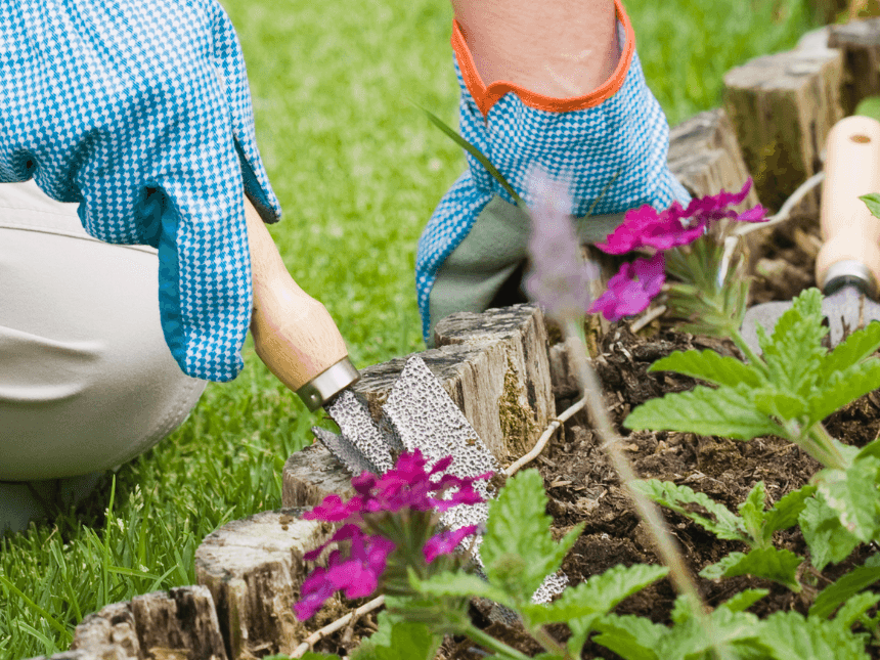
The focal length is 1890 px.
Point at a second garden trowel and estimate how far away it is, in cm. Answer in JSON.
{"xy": [852, 243], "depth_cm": 95.4}
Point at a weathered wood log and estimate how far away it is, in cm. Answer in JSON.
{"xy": [784, 114], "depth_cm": 116.6}
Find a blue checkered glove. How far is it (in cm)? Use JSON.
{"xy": [556, 143], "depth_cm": 79.9}
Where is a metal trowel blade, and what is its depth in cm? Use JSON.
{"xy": [850, 320], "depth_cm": 91.0}
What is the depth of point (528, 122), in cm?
79.8
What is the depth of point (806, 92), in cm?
117.7
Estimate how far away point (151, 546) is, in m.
0.816
